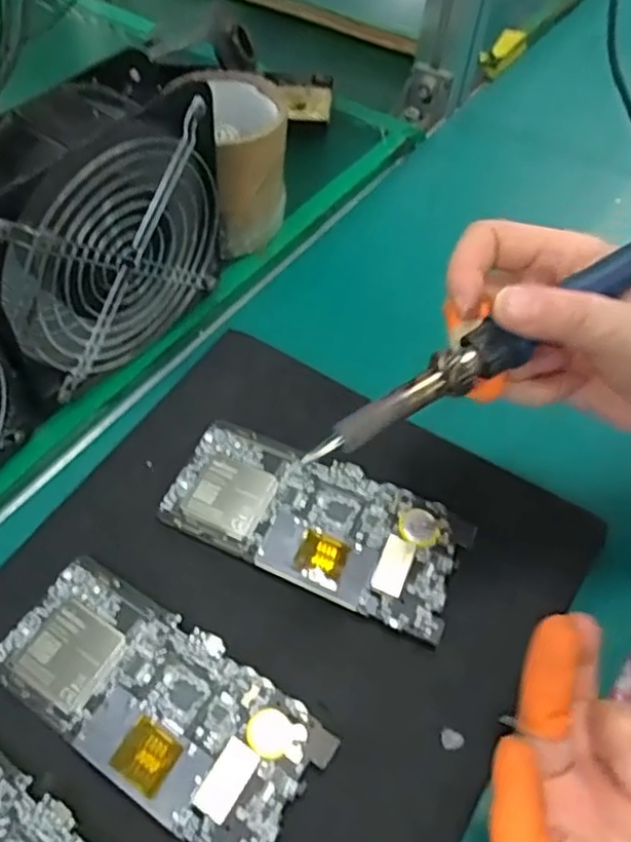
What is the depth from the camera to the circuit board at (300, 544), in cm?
35.9
